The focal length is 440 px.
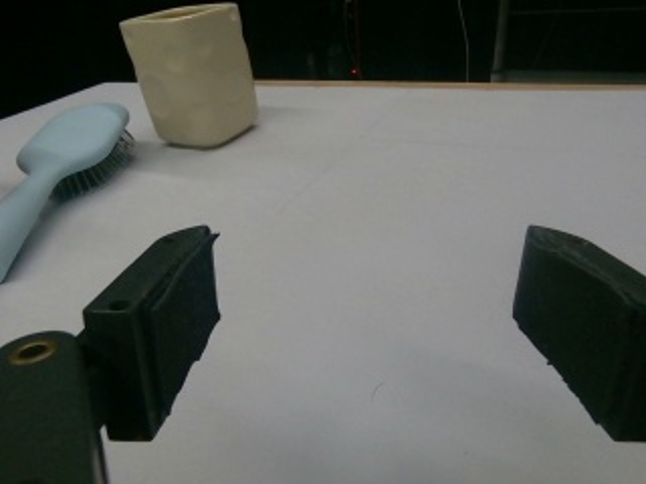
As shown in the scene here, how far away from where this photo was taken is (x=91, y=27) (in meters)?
1.292

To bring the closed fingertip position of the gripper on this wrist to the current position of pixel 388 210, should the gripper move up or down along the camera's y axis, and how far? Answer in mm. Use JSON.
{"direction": "up", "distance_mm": 26}

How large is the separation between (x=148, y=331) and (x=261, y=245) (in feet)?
0.596

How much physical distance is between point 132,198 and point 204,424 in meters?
0.220

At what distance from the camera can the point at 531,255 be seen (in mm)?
90

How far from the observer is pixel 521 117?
0.373 m

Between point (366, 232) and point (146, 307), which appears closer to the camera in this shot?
point (146, 307)

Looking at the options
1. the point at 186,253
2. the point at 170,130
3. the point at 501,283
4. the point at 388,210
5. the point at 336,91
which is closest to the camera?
the point at 186,253

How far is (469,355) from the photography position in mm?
168

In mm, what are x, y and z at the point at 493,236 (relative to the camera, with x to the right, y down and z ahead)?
(91, -3, 232)

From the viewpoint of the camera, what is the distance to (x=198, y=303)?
9.1 centimetres

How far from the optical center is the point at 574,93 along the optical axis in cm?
40.9

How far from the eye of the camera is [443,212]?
0.257m

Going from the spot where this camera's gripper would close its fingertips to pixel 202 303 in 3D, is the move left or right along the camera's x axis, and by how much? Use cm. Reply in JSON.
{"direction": "left", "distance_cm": 3.6}

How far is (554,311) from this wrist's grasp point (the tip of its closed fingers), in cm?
4.5

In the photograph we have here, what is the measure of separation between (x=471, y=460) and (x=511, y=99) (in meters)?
0.370

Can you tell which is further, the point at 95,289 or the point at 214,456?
the point at 95,289

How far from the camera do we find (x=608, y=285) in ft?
0.230

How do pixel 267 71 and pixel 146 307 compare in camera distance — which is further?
pixel 267 71

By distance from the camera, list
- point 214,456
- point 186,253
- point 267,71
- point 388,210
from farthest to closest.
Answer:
point 267,71
point 388,210
point 214,456
point 186,253

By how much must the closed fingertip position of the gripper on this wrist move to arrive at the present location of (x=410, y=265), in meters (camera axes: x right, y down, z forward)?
(0.033, 0.005, 0.107)

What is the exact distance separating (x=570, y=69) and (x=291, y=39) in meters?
1.073

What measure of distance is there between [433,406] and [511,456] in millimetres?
28

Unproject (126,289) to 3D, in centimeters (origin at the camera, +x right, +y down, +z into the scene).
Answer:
(-3.2, 0.8, 7.3)

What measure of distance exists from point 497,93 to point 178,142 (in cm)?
31.2

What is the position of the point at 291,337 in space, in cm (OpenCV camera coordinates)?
(-1.3, 4.1, 18.7)

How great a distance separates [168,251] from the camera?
8.8 cm
